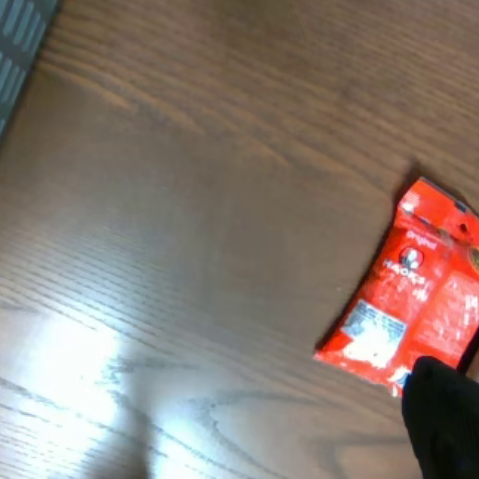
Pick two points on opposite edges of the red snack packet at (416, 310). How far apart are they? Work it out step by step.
True size ≈ 16.0 cm
Edges: (377, 383), (471, 212)
Size in pixels = √((471 − 377)² + (383 − 212)²) = 195 px
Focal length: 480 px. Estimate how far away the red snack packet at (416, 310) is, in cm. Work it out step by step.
Depth = focal length × true size / size in pixels = 480 × 16.0 / 195 = 39.4 cm
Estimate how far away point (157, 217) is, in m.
0.395
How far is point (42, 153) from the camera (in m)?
0.387
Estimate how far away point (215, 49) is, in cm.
38.7
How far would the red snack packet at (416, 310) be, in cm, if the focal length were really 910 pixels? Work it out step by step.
Depth = focal length × true size / size in pixels = 910 × 16.0 / 195 = 74.7 cm
